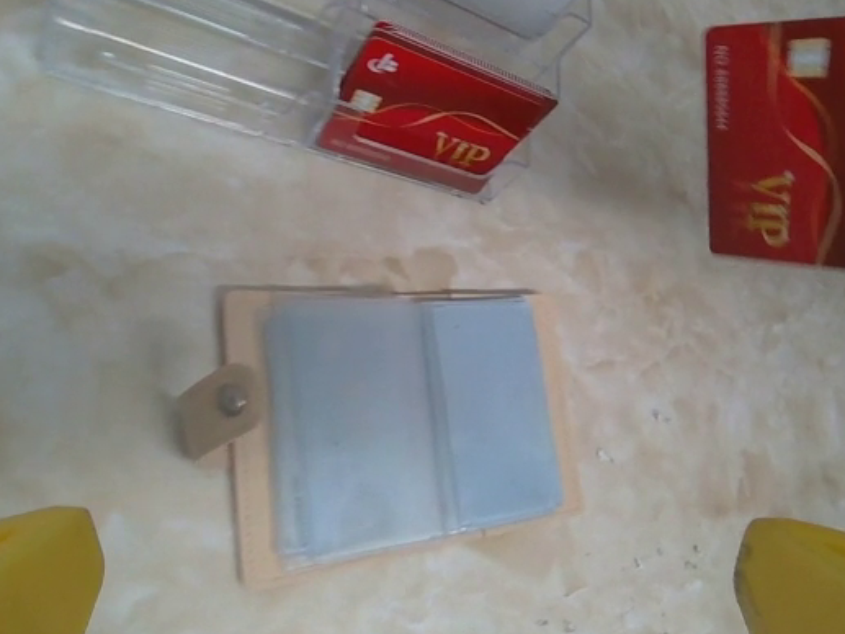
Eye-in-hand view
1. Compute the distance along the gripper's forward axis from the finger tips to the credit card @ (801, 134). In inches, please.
4.8 inches.
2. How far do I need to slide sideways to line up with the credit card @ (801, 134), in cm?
Right by 11.1 centimetres.
